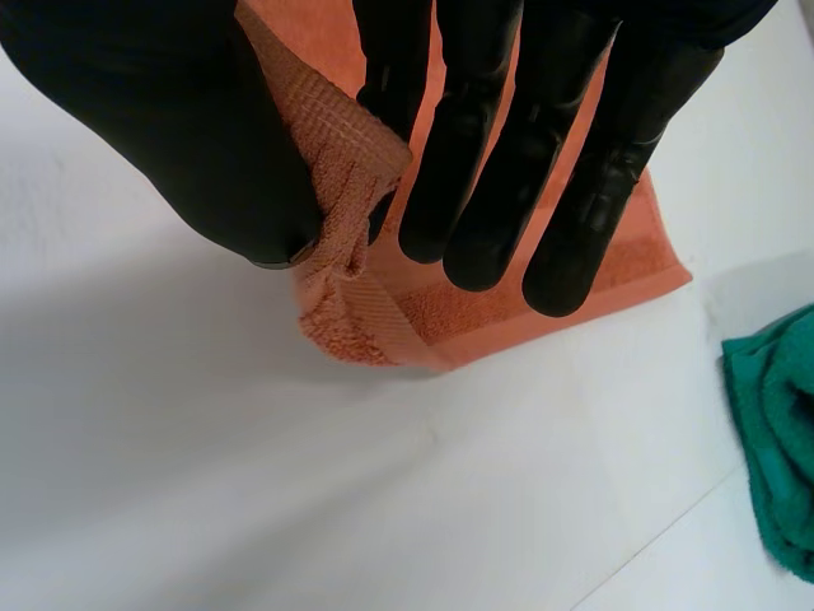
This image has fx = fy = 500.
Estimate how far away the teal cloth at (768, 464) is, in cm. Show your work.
True size ≈ 16.3 cm
Endpoints: (768, 327), (768, 550)
Size in the image = 550 − 327 = 223 px
Distance from the camera = focal length × true size / size in the image = 500 × 16.3 / 223 = 36.5 cm
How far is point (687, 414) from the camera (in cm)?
34.9
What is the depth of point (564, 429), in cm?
29.4
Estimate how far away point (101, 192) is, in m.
0.203
